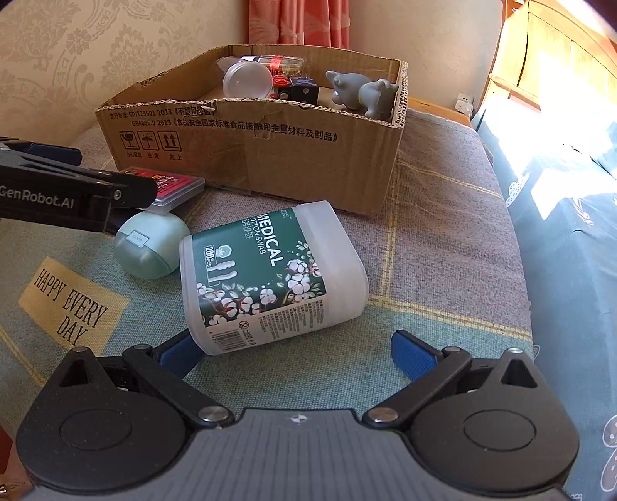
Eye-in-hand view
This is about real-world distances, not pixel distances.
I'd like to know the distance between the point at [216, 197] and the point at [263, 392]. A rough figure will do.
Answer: Around 15 centimeters.
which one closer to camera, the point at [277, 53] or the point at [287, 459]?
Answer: The closer one is the point at [287, 459].
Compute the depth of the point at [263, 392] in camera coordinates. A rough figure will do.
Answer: Roughly 13 centimeters from the viewpoint.
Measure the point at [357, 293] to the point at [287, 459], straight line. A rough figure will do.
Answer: Looks like 9 centimeters.
